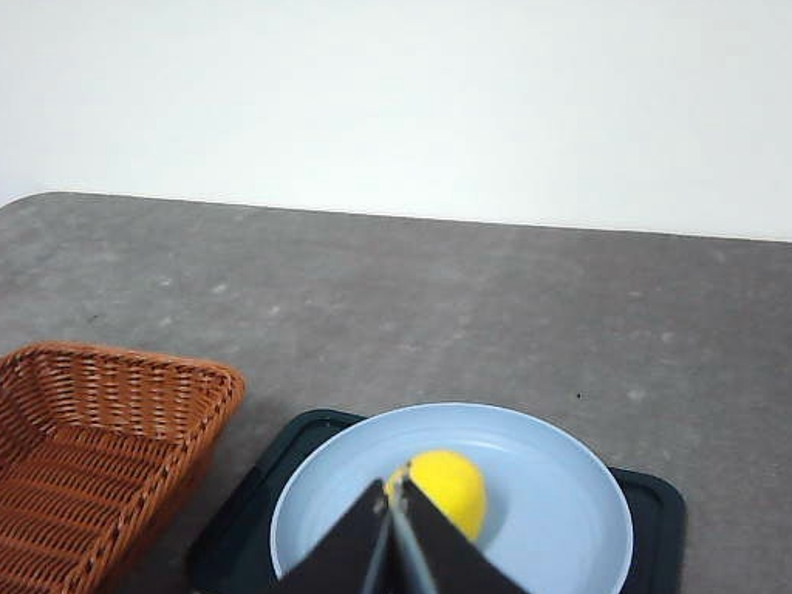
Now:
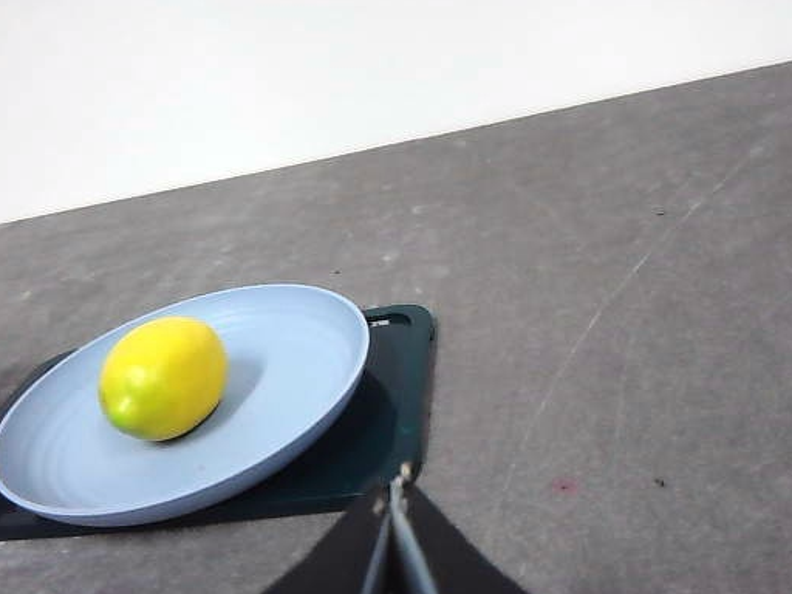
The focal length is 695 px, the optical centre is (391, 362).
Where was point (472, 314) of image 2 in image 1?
[725, 512]
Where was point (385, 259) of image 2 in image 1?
[632, 396]
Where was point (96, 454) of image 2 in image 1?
hidden
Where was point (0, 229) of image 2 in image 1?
[247, 213]
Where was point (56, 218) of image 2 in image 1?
[299, 218]
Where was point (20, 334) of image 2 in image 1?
[272, 361]
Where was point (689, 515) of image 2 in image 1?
out of view
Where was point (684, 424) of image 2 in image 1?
out of view
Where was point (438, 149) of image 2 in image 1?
[693, 257]
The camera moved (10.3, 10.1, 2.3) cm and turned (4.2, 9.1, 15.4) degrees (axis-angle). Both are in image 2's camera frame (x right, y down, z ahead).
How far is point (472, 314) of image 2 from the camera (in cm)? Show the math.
In image 1: (725, 512)
Lens distortion: small
Corrected for the turn = (725, 512) rotated by (-4.2, -9.1, -15.4) degrees = (635, 478)
Disparity in y = 478 − 314 = 164 px
Pixels from centre = 478 − 362 = 116 px
Depth = (focal length × move down − pixels from centre × move ahead) ÷ disparity = (695 × 10.1 − 116 × 2.3) ÷ 164 = (7019.5 − 266.8) ÷ 164 = 6752.7 ÷ 164 = 41.2 cm
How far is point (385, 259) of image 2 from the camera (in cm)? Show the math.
In image 1: (632, 396)
Lens distortion: small
Corrected for the turn = (632, 396) rotated by (-4.2, -9.1, -15.4) degrees = (523, 396)
Disparity in x = 523 − 385 = 138 px
Pixels from centre = 523 − 391 = 132 px
Depth = (focal length × move right − pixels from centre × move ahead) ÷ disparity = (695 × 10.3 − 132 × 2.3) ÷ 138 = (7158.5 − 303.6) ÷ 138 = 6854.9 ÷ 138 = 49.7 cm
